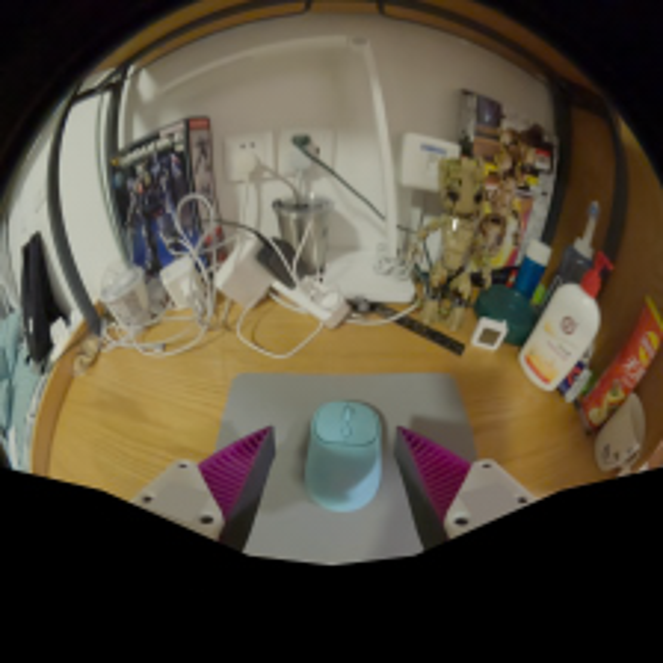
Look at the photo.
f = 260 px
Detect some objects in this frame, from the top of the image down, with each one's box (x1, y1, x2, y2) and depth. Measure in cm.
- robot model box: [110, 118, 216, 278], 27.4 cm
- Groot figurine: [411, 157, 485, 326], 25.8 cm
- metal cup: [272, 198, 332, 275], 33.7 cm
- blue bottle: [515, 240, 551, 302], 31.8 cm
- white power strip: [272, 275, 349, 329], 34.7 cm
- black ruler: [373, 305, 465, 355], 35.6 cm
- small white square device: [471, 317, 509, 352], 31.0 cm
- gray mouse pad: [216, 373, 477, 565], 17.3 cm
- light blue computer mouse: [305, 403, 382, 512], 20.1 cm

